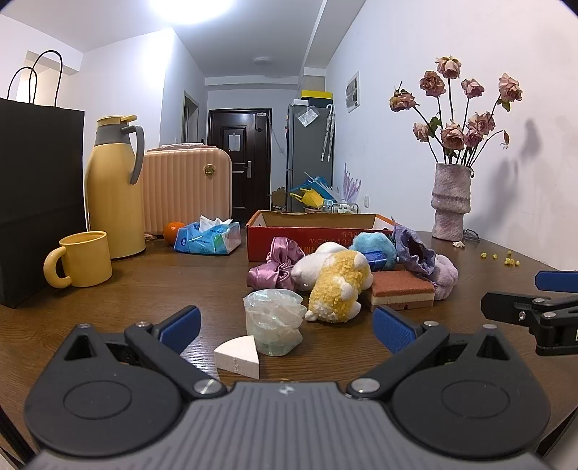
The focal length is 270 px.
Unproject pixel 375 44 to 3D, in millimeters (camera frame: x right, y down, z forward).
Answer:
(691, -1545, 1621)

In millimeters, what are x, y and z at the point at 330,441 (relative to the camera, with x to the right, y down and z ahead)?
(8, 39, 41)

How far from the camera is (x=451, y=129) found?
0.560 m

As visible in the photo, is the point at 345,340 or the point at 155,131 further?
the point at 155,131

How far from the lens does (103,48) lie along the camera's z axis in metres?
2.144

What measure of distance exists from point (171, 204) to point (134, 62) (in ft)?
9.724

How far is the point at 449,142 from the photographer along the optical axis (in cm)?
57.8

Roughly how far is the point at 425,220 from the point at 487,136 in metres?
0.622

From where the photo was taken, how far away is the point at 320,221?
0.733 m

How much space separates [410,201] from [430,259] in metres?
1.209

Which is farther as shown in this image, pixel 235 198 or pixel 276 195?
pixel 235 198

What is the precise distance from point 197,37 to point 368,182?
286.2 cm

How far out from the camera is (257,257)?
1.719 ft

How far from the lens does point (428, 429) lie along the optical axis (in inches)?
1.58

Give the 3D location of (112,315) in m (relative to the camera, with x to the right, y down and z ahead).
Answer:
(-0.229, 0.097, 0.291)

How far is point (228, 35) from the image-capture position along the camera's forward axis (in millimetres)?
2652

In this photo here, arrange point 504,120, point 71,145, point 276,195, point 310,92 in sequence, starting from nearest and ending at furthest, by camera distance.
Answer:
point 71,145 < point 504,120 < point 310,92 < point 276,195

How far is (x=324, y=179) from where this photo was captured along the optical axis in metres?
3.290

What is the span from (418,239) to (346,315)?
16.2 centimetres

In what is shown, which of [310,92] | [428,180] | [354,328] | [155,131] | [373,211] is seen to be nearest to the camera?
[354,328]

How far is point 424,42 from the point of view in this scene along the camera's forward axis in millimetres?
1016

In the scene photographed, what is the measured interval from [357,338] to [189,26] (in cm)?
356.5
